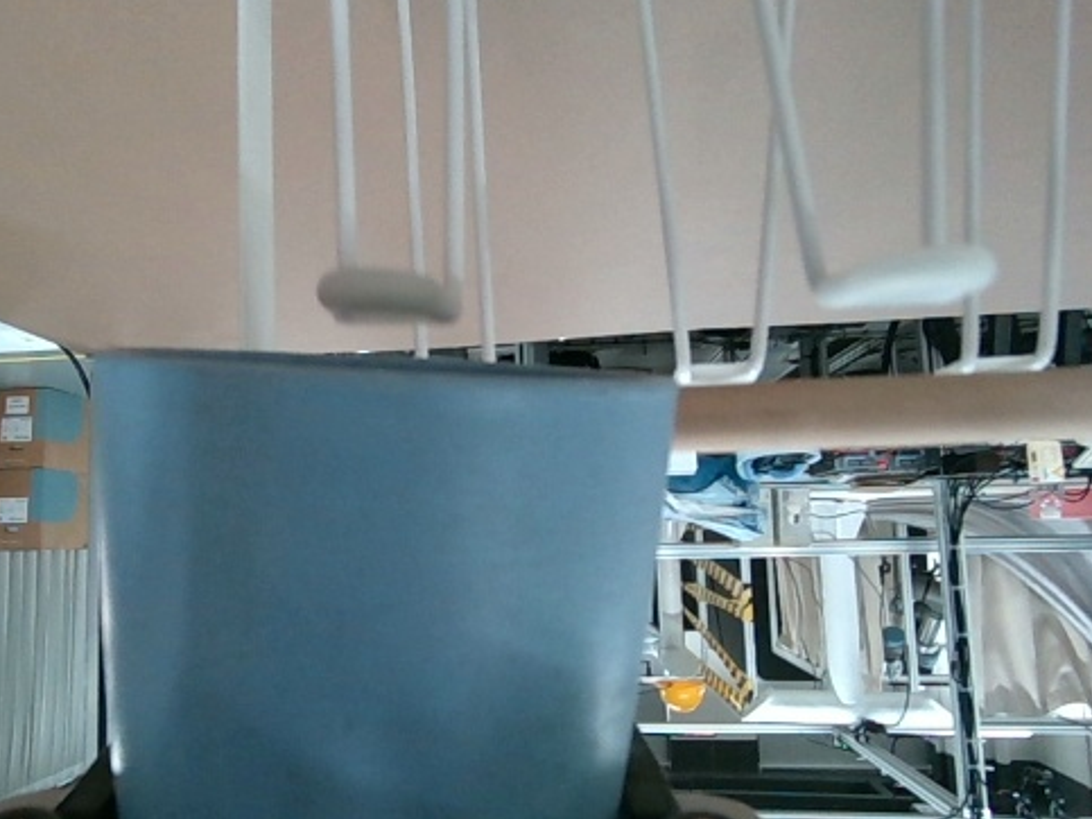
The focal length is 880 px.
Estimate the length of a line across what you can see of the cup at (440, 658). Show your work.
Actual span: about 6.5 cm
Opposite edges: (107, 658), (638, 658)
Apparent span = 638 - 107 = 531 px
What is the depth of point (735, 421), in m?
0.167
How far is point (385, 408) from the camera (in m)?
0.084
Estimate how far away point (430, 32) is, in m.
0.340
